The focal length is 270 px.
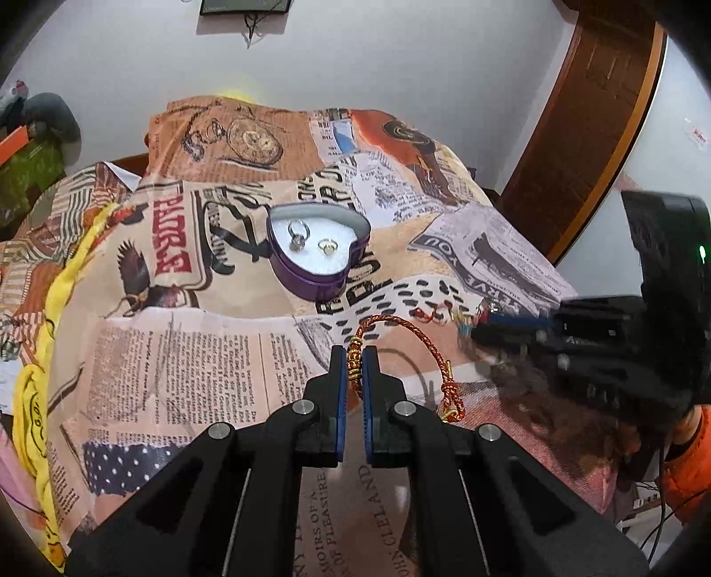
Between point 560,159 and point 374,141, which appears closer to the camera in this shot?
point 374,141

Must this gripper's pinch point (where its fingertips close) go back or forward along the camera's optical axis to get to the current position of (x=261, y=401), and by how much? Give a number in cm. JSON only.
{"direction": "forward", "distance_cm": 2.4}

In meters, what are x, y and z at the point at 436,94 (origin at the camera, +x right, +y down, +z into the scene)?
(0.485, -1.155, 1.296)

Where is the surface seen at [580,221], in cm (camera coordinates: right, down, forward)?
(104.4, -30.0, 92.8)

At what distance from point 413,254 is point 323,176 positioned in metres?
0.18

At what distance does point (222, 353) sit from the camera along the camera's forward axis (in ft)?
0.55

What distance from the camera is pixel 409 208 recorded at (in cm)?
34.0

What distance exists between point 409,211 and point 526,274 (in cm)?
18.7

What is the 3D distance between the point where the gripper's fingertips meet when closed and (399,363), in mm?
47

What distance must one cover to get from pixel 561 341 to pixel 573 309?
51mm

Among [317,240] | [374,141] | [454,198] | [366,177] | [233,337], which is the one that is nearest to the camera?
[233,337]

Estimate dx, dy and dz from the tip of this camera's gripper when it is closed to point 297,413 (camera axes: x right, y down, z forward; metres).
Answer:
(-0.018, 0.004, -0.055)

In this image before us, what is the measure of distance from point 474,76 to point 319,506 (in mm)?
1977

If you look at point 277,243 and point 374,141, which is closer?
point 277,243

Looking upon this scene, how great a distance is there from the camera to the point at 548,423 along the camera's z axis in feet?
0.42

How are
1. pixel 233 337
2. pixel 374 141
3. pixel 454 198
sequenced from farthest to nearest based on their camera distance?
pixel 374 141, pixel 454 198, pixel 233 337

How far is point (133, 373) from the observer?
5.36 inches

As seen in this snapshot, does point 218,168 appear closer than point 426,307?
No

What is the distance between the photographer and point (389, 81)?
46.41 inches

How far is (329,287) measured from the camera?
22.7 cm

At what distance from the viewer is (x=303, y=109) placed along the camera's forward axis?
1.18 meters

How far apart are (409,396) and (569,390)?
3.58 inches

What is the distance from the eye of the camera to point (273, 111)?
60.2cm

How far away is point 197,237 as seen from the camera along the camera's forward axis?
23.5 cm

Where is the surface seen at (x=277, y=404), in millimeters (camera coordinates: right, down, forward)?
(-50, 75, 157)

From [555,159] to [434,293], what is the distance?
82.25 inches

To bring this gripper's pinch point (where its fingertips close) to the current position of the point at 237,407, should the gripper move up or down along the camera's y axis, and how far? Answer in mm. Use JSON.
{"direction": "down", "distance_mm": 41}
